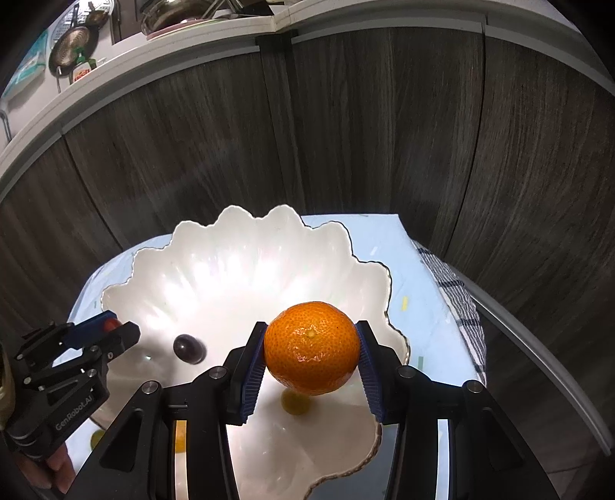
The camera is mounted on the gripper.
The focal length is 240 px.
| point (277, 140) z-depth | 0.456 meters. |
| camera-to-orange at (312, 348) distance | 0.088 meters. |
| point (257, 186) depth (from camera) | 0.497 meters. |
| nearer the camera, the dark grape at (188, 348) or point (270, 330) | Point (270, 330). |
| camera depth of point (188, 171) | 0.383 meters. |
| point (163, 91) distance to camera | 0.260 meters. |
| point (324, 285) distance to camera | 0.212 meters. |
